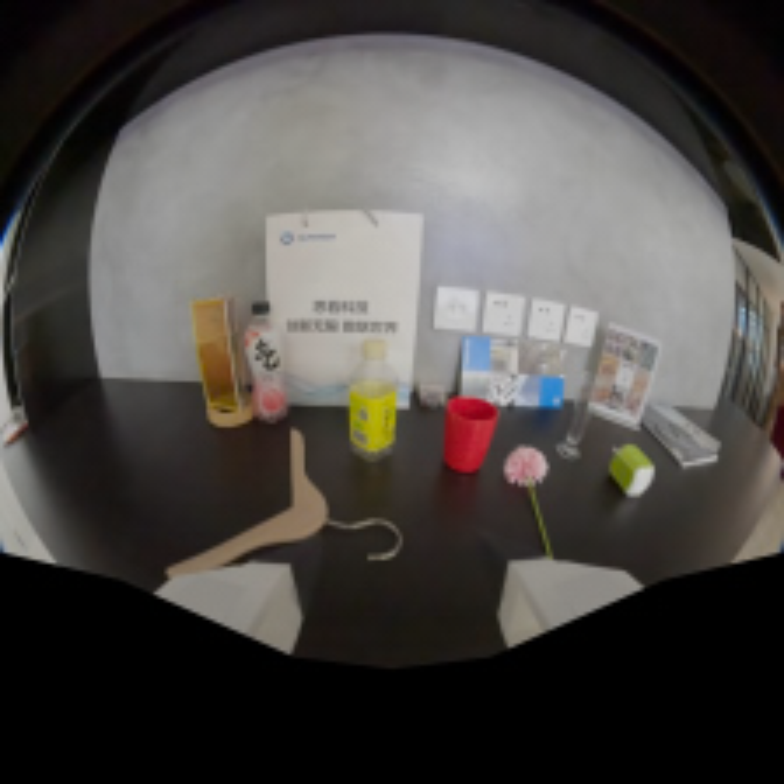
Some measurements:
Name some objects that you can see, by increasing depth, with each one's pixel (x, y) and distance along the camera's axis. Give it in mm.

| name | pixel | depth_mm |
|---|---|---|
| wooden clothes hanger | [309, 509] | 333 |
| red cup | [467, 421] | 379 |
| clear plastic bottle | [372, 386] | 388 |
| pink flower | [526, 467] | 392 |
| clear glass vase | [582, 407] | 423 |
| gold trophy | [215, 334] | 438 |
| clear plastic bottle | [264, 355] | 453 |
| white paper bag | [337, 281] | 465 |
| framed picture | [628, 365] | 536 |
| white wall socket | [456, 309] | 576 |
| white wall socket | [547, 316] | 579 |
| white wall socket | [502, 313] | 579 |
| white wall socket | [582, 323] | 581 |
| blue and white box | [502, 372] | 609 |

